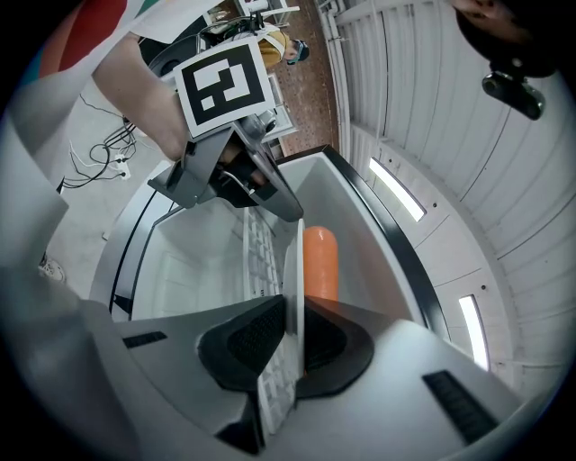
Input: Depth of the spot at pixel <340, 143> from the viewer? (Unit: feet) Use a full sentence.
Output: From the lens, the spot at pixel <340, 143> is about 8 ft away.
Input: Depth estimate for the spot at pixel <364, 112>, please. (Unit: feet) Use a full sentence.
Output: The scene depth at the spot at pixel <364, 112> is 6 ft.
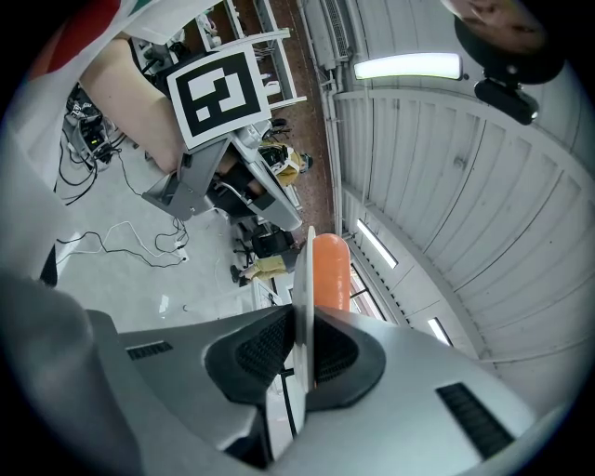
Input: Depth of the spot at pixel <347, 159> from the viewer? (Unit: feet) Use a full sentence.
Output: From the lens, the spot at pixel <347, 159> is about 9 ft away.
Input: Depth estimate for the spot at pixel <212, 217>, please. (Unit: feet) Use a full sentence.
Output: The scene depth at the spot at pixel <212, 217> is 7 ft.
